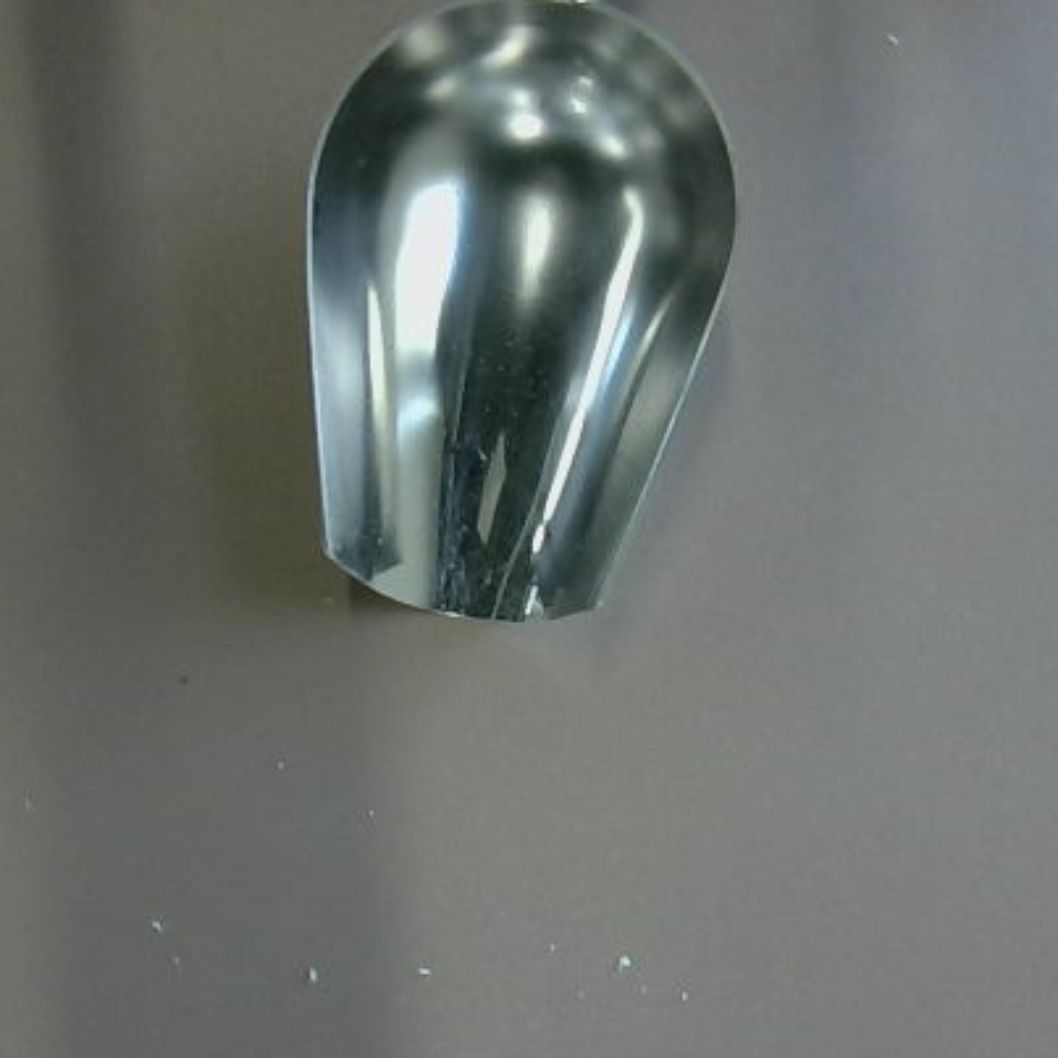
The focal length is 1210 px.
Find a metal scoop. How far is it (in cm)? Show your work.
Position in the image: (518, 203)
Edges: (311, 253), (728, 253)
Span in pixels = 728 - 311 = 417 px
True span: about 9.4 cm
Depth = focal length * true span / span in pixels = 1210 * 9.4 / 417 = 27.3 cm
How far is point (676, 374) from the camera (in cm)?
28.4
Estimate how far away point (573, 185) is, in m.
0.28
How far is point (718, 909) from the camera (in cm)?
31.1
